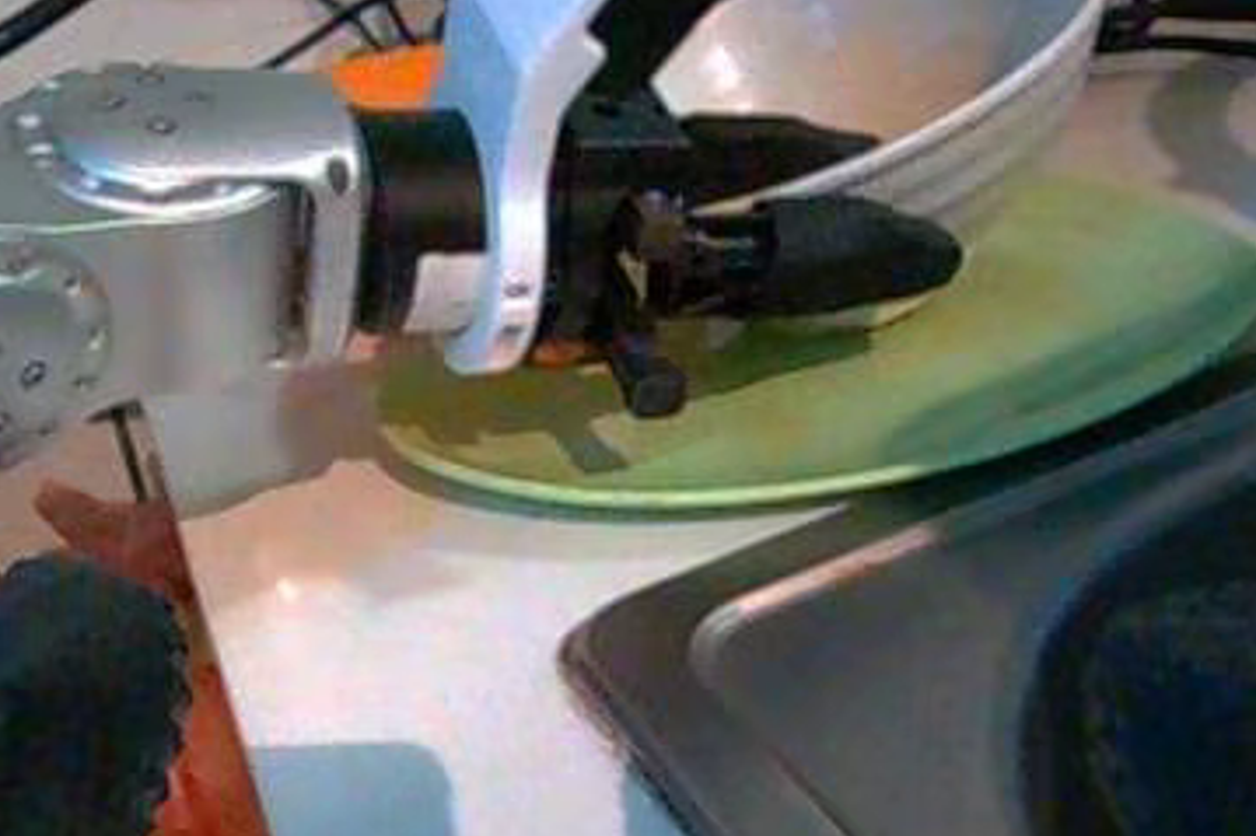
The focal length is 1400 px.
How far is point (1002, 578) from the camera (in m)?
0.288
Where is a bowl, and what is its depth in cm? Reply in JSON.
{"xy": [932, 40], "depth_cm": 40.5}
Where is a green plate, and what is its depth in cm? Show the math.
Location: (1096, 292)
Opposite edges: (448, 478), (1253, 251)
Size in the image = √((1253 − 448)² + (478 − 251)²) = 836 px
True size ≈ 21.9 cm
Distance = focal length × true size ÷ size in the image = 1400 × 21.9 ÷ 836 = 36.7 cm
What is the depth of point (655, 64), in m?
0.294
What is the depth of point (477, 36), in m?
0.281
